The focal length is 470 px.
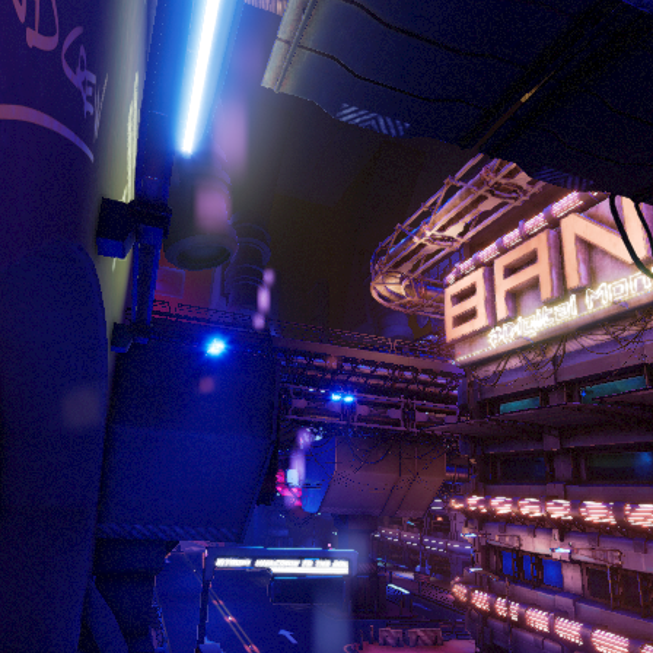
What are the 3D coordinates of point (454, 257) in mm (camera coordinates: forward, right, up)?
(78342, 19738, 10517)

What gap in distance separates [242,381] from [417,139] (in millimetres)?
79613

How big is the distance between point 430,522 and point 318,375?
33781 millimetres

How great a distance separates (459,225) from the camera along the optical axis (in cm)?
2718

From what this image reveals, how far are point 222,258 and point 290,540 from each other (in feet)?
176

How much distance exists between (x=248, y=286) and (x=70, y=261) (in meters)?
63.1

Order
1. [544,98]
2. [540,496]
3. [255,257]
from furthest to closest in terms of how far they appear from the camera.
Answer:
[255,257]
[540,496]
[544,98]

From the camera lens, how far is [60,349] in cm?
915

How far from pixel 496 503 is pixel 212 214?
62.6 feet

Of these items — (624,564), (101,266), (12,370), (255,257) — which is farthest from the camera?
(255,257)

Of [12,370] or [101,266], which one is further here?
[12,370]

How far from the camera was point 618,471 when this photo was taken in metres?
20.0

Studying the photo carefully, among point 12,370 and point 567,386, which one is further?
point 567,386

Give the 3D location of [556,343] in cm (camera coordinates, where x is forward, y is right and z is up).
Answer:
(2294, 1048, -93)

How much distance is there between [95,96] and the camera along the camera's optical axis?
4.44 m

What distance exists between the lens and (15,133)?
2.28m

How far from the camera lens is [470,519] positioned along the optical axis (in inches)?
1043

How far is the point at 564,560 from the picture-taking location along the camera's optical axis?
2032 cm

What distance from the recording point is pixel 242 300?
65.8 meters

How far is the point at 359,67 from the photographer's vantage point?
7.84 metres

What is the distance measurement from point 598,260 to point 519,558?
1444 centimetres

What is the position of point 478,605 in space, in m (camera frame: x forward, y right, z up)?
(23.16, 7.58, -14.15)
